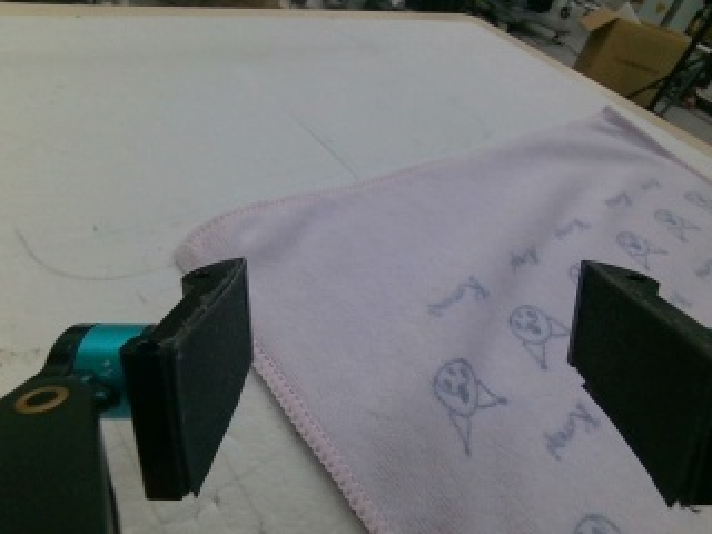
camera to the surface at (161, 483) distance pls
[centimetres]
Looks like 6.6 centimetres.
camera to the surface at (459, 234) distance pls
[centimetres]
Looks like 23.2 centimetres.
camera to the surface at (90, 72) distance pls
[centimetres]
Looks like 26.1 centimetres.
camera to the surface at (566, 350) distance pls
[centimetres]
Looks like 19.1 centimetres.
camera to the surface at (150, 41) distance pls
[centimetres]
Looks like 30.5 centimetres.
